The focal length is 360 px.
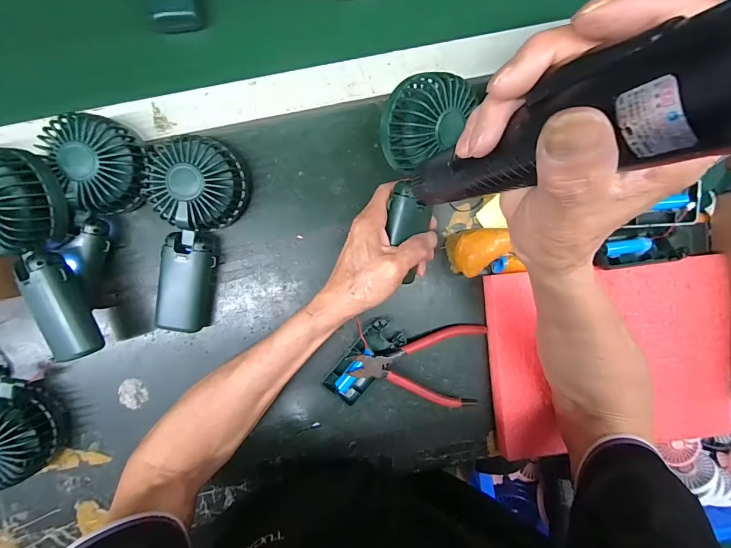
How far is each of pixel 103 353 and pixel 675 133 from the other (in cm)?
45.4

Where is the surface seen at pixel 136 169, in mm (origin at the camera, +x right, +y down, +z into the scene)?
(-212, -97, 329)

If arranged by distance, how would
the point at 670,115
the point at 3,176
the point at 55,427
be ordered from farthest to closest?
1. the point at 55,427
2. the point at 3,176
3. the point at 670,115

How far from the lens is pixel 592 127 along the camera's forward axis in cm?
10.2

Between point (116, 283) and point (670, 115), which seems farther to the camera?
point (116, 283)

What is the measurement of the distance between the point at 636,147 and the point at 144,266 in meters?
0.407

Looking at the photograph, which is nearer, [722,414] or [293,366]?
[293,366]

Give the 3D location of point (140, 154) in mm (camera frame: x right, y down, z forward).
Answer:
(-210, -111, 331)

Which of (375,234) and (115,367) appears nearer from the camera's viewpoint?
(375,234)

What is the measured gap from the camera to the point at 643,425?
29.4 cm

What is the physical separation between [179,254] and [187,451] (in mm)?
175

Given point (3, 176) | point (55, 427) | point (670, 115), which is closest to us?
point (670, 115)

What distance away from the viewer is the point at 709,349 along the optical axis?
37.4cm

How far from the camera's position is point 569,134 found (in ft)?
0.345

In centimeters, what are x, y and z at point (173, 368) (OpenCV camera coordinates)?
(-20.1, 9.9, 37.1)

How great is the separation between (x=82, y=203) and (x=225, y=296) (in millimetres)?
149

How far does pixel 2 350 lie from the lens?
0.362 m

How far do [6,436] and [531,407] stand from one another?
50.6 cm

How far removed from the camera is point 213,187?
322 millimetres

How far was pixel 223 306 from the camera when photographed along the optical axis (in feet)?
1.224

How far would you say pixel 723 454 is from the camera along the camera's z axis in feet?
2.115

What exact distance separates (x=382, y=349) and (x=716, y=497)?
698 mm

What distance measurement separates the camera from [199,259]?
0.339 m
